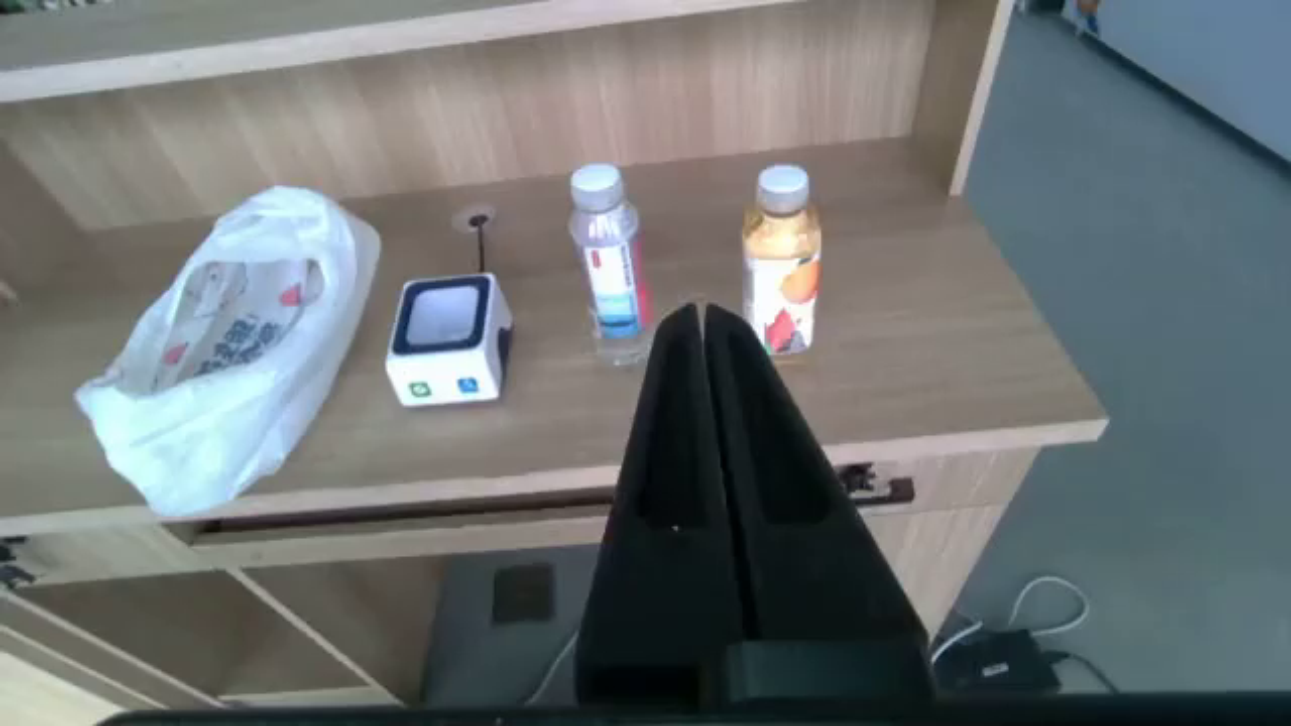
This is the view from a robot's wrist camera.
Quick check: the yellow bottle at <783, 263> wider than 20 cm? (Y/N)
N
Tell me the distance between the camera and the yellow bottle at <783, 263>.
About 54.0 cm.
